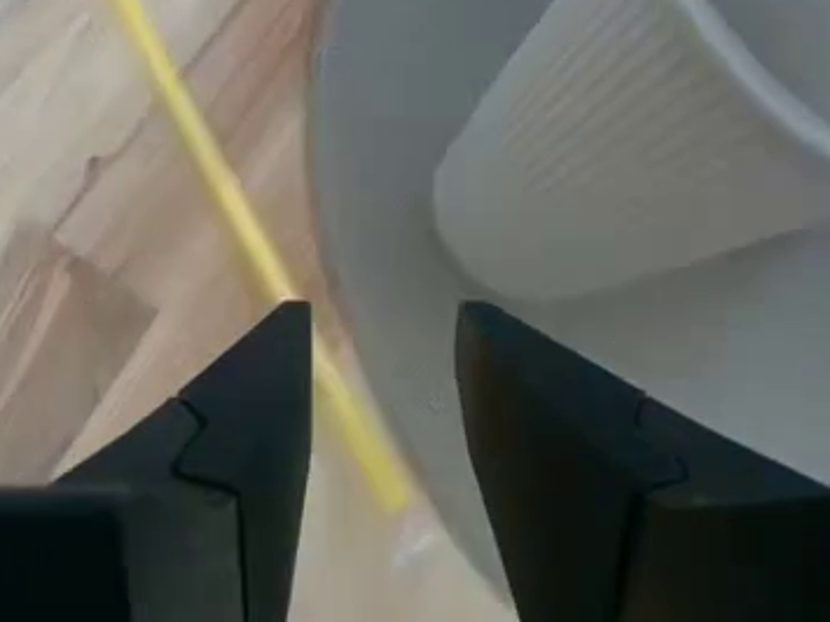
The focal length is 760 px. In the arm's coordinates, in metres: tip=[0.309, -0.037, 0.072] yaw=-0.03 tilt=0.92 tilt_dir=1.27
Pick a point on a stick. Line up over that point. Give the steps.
Stick: pixel (195, 132)
Spot straight below the gripper: (245, 459)
Offset right in the image ≈ -0.021 m
Offset up in the image ≈ 0.085 m
Image right, in the arm's axes = (cos(yaw), sin(yaw)) = (cos(-0.03), sin(-0.03)) = (1.000, -0.030)
Image up, in the arm's axes = (-sin(yaw), cos(yaw)) = (0.030, 1.000)
Move = offset right × image right + offset up × image up = -0.021 × (1.000, -0.030) + 0.085 × (0.030, 1.000) = (-0.018, 0.086) m
Target = tip + move = (0.309, -0.037) + (-0.018, 0.086) = (0.291, 0.049) m
Length of the move = √((-0.018)² + 0.086²) = 0.088 m
Lined up before the move (within 0.02 m)? 0.088 ≥ 0.02, so no
